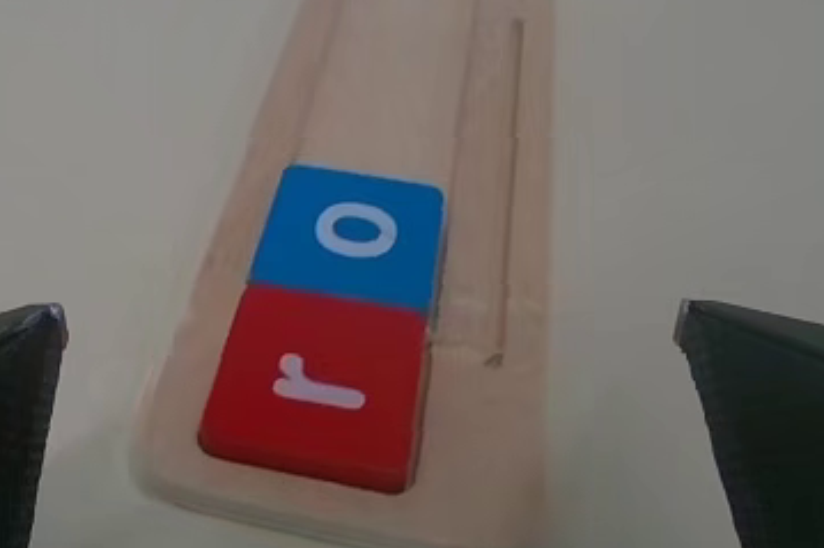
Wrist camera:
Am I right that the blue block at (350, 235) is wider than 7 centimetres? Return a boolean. False
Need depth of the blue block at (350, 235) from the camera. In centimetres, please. 16.2
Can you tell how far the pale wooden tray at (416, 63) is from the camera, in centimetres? 21.2
